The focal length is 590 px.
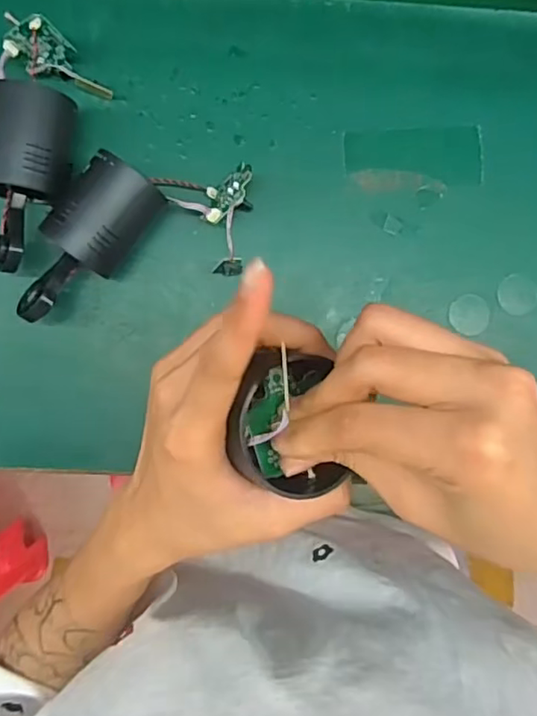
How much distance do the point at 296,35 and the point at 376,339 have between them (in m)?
0.302

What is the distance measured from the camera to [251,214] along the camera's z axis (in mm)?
415

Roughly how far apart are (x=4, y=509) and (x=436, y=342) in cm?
113.1

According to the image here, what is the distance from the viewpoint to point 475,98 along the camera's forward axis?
42.0 centimetres

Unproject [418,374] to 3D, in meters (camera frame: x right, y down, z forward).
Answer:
(0.050, 0.004, 0.198)

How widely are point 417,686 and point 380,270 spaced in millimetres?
253

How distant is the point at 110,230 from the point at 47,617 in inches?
8.69

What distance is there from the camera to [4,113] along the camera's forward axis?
352 millimetres

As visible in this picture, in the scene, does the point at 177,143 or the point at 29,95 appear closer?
the point at 29,95

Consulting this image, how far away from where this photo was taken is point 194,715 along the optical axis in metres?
0.254

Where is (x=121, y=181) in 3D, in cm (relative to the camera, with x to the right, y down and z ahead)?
(-8.9, -10.9, 35.2)

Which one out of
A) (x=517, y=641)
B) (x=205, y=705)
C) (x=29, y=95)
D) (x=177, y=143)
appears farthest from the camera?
(x=177, y=143)

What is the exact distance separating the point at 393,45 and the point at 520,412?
0.339 metres

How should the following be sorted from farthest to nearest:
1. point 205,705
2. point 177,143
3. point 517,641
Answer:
1. point 177,143
2. point 517,641
3. point 205,705

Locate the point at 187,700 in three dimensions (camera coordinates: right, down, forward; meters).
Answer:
(-0.033, 0.138, 0.260)

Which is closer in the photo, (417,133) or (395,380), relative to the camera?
(395,380)

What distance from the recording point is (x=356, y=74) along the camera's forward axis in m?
0.412

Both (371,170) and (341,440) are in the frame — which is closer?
(341,440)

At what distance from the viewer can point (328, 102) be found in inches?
16.23

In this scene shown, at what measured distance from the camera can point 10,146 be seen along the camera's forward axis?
35.2cm

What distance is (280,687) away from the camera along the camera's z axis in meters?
0.264

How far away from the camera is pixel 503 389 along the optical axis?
0.186 m

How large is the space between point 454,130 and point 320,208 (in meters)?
0.116
